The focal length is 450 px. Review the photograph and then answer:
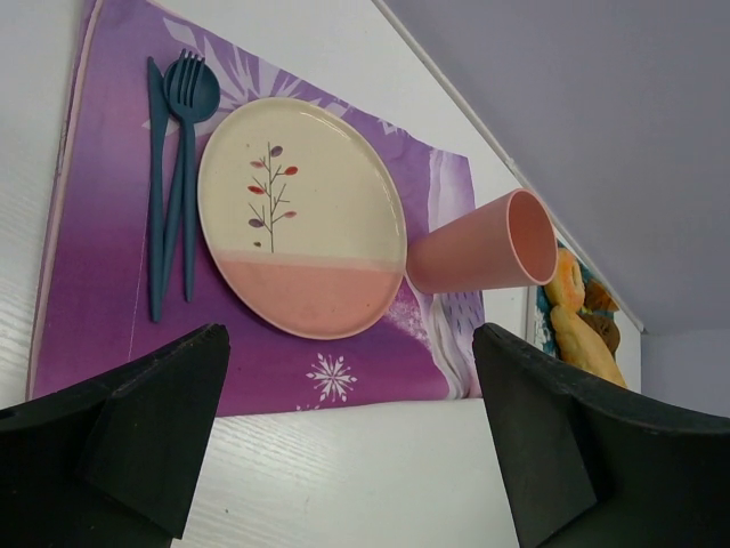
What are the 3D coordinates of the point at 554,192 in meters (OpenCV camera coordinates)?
(0.301, -0.142, 0.715)

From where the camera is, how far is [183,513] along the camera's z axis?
4.50 inches

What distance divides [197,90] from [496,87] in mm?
421

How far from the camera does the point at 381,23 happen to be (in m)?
0.513

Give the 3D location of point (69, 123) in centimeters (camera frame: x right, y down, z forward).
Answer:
(-18.3, -9.6, 27.0)

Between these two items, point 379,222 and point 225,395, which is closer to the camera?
point 225,395

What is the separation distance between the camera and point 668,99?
53.7 cm

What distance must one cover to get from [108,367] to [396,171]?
1.043ft

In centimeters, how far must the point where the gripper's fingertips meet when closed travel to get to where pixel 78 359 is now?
18.8

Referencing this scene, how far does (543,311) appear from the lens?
0.628m

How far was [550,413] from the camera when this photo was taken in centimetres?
9.1

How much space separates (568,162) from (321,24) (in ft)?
1.361

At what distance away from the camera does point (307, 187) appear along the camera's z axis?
0.380 metres

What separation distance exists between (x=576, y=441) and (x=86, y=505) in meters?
0.086

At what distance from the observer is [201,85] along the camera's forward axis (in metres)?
0.323

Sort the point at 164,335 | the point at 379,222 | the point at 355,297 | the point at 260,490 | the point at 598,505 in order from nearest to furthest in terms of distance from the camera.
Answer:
the point at 598,505
the point at 164,335
the point at 260,490
the point at 355,297
the point at 379,222

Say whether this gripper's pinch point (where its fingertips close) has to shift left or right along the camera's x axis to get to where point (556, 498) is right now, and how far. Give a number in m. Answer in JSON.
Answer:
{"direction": "right", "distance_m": 0.044}

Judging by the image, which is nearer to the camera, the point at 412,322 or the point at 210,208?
the point at 210,208

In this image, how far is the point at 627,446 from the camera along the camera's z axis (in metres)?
0.065

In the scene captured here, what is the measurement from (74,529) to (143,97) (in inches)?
11.88

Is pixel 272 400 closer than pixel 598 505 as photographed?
No

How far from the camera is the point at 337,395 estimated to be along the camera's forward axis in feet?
1.158

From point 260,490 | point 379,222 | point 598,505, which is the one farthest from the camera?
point 379,222

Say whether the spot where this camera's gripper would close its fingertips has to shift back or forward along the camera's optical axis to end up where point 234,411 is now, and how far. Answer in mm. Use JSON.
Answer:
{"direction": "forward", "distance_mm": 154}

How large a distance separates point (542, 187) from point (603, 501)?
0.711 m

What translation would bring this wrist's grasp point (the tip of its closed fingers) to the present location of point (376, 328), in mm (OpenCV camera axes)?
(14, 27, 258)

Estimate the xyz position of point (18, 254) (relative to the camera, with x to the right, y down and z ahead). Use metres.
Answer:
(-0.193, -0.015, 0.244)
